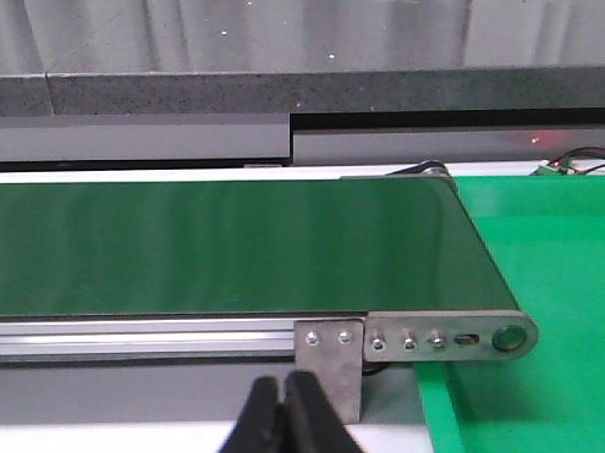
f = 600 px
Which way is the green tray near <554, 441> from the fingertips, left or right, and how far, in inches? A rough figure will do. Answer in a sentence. Lining my fingers up with the green tray near <554, 441> takes a sideways move of 5 inches to the right.
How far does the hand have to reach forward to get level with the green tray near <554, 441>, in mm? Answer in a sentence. To be level with the green tray near <554, 441>, the gripper must still advance 156 millimetres.
